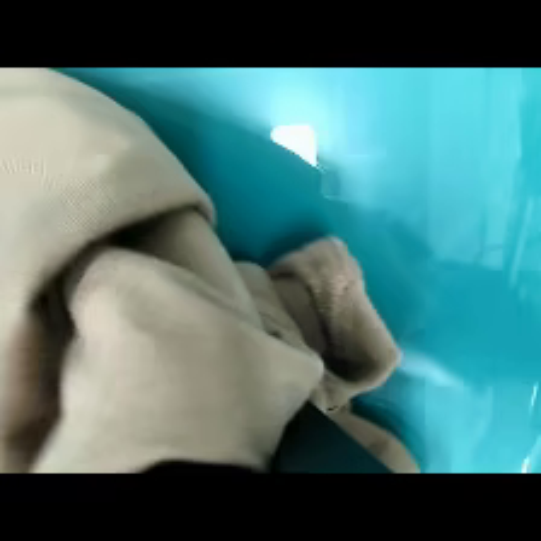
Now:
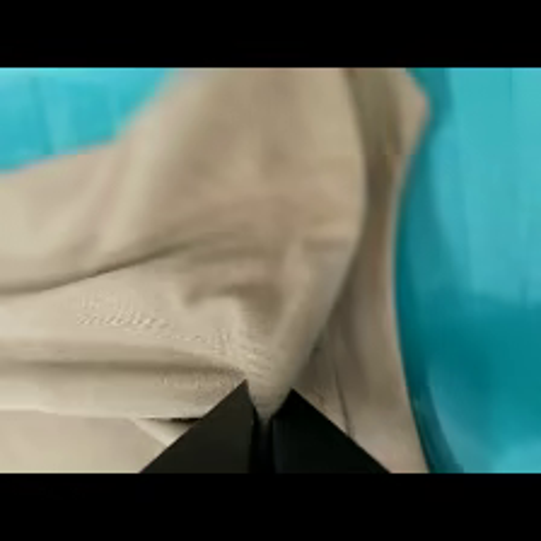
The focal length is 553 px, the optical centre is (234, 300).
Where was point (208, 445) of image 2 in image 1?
on the gripper
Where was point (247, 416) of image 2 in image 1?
on the gripper
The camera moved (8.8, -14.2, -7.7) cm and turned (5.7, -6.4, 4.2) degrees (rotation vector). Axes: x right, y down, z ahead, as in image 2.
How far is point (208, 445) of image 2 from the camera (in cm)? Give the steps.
Same point in image 1: it moves with the camera, so can't triangulate
Depth by eye ≈ 13.9 cm
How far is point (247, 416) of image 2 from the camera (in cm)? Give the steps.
Same point in image 1: it moves with the camera, so can't triangulate
Depth by eye ≈ 15.8 cm
